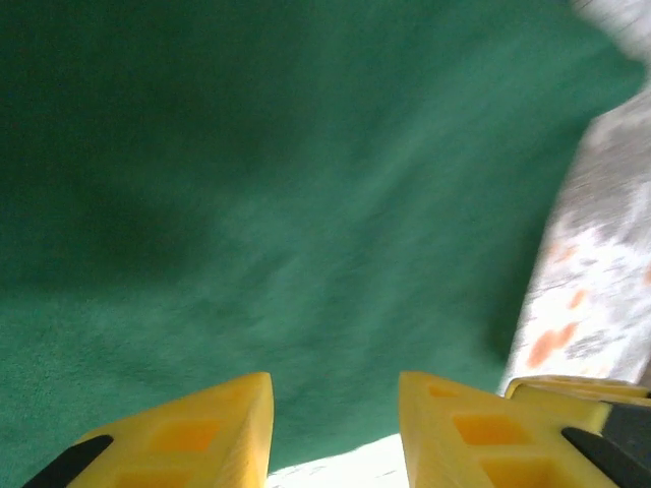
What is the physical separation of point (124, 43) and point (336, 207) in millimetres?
87

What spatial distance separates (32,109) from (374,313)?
146 millimetres

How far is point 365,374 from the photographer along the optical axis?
0.640ft

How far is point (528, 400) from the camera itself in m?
0.18

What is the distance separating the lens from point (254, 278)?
0.480 ft

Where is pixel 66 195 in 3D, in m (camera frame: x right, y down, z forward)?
(-0.071, -0.013, 0.107)

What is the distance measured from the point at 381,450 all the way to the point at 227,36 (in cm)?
24.8

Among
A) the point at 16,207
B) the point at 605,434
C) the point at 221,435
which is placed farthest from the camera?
the point at 605,434

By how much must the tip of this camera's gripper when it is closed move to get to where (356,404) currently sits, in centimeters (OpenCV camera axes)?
(1.2, 4.6, 10.4)

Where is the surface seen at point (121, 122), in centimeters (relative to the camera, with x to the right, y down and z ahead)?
(-5.7, -3.4, 10.8)

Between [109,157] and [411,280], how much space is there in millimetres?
139

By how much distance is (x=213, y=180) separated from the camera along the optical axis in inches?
4.97

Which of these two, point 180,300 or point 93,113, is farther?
point 180,300

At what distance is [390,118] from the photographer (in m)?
0.15

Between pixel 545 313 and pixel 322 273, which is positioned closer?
pixel 322 273

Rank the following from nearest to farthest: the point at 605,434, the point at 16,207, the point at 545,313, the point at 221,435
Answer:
the point at 221,435, the point at 16,207, the point at 605,434, the point at 545,313

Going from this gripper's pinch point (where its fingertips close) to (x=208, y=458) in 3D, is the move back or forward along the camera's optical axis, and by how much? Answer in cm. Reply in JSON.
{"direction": "back", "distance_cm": 3.5}

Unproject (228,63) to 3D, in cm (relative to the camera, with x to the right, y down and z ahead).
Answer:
(-3.0, -5.3, 11.6)

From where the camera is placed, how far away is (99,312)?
0.396 ft

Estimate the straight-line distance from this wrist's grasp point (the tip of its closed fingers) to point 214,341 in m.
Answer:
0.07

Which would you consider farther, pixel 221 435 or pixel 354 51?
pixel 354 51

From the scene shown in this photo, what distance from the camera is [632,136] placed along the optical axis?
29.9 cm

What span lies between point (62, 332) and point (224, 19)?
103 millimetres

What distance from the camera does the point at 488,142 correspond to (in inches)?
7.74

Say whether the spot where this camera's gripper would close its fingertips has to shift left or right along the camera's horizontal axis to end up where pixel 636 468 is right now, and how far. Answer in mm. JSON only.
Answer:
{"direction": "right", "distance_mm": 41}

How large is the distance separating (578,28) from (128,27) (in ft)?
0.72

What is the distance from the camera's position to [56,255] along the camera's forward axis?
11.0cm
